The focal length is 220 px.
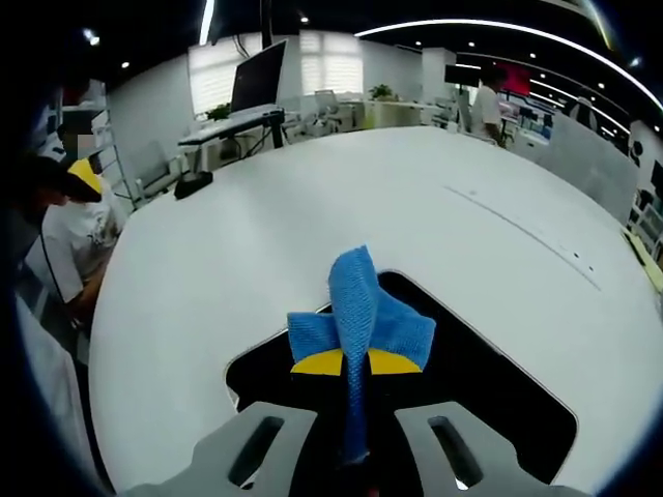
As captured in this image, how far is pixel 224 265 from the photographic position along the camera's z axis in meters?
0.202

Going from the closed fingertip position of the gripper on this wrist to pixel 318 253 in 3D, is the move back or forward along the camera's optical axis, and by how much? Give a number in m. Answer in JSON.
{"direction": "forward", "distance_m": 0.082}

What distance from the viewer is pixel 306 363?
0.087 m

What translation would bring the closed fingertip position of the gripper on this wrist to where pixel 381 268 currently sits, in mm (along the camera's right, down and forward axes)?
(20, -43, 63)

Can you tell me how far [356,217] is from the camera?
25.2 cm

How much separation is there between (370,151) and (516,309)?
0.439 metres

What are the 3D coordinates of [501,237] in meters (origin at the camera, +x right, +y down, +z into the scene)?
(0.189, -0.020, 0.216)

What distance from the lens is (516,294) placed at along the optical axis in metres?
0.155

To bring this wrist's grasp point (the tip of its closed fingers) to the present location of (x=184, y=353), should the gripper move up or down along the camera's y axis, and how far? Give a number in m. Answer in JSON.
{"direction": "down", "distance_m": 0.025}

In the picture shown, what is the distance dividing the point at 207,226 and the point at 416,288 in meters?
0.277

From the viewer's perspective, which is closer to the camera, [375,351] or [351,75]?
[375,351]

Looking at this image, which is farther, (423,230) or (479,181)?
(479,181)

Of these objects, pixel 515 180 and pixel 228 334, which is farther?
pixel 515 180

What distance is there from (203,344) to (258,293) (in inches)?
2.60

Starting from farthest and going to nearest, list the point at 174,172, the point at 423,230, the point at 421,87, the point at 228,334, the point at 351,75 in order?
the point at 421,87 → the point at 351,75 → the point at 174,172 → the point at 423,230 → the point at 228,334

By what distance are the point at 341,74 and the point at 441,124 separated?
97.39 inches

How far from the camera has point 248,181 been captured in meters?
0.369

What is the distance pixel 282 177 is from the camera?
0.364m

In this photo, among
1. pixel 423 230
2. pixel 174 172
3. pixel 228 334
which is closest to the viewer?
pixel 228 334

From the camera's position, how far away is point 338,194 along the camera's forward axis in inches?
11.82

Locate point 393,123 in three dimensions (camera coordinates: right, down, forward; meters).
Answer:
(0.797, -2.205, 3.159)

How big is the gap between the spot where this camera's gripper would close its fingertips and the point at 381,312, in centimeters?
2.3

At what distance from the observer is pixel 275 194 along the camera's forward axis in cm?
31.4

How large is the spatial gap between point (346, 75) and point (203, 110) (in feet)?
10.294

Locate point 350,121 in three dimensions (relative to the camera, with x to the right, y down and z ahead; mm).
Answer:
(91, -2524, 3612)

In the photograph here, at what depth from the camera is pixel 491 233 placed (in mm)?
222

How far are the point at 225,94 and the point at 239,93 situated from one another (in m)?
3.820
